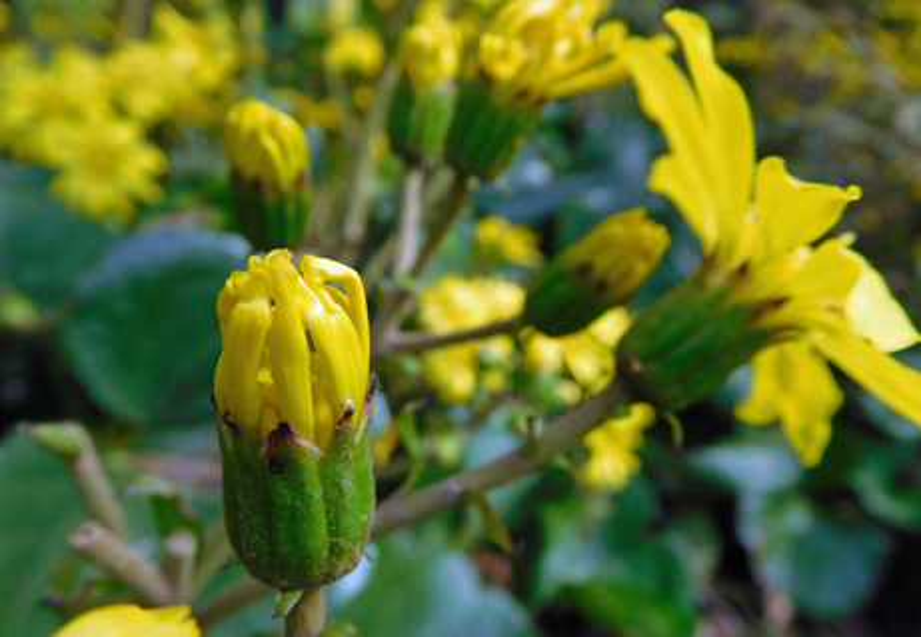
Input: Checking: how far is the thin twig at (500, 466) from my camera right now? Answer in m. Number only.
Output: 0.089
Input: Looking at this photo, what's the depth of the yellow ray floret at (292, 346)? Answer in m. Number only.
Output: 0.067
Input: The yellow flower petal at (720, 124) and the unopened flower bud at (294, 418): which of them is farther from the lens?
Output: yellow flower petal
Input: What's the depth to the point at (302, 504)? Answer in m. Number only.
Output: 0.070
Input: Depth reading at the point at (874, 318)? Answer in m. Number only.
Output: 0.083
